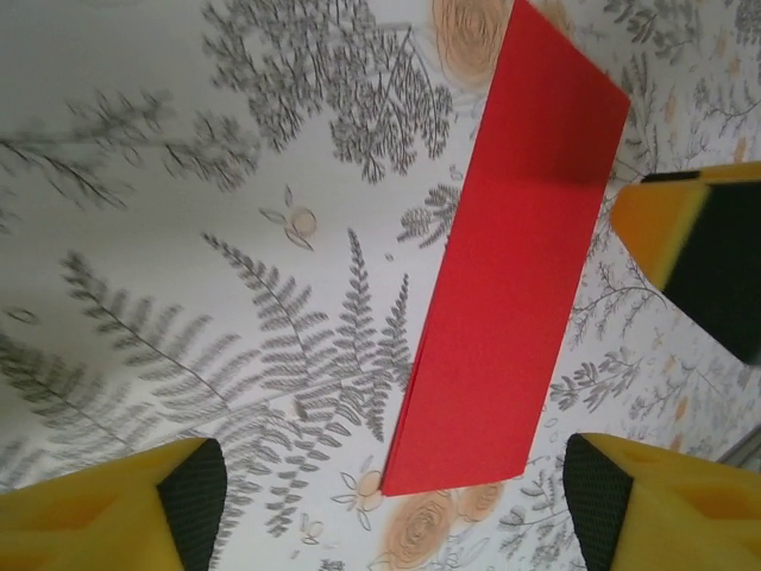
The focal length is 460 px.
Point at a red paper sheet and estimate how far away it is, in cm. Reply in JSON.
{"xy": [555, 113], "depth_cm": 19.1}
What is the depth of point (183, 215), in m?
0.111
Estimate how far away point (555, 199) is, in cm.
20.4
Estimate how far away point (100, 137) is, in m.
0.097
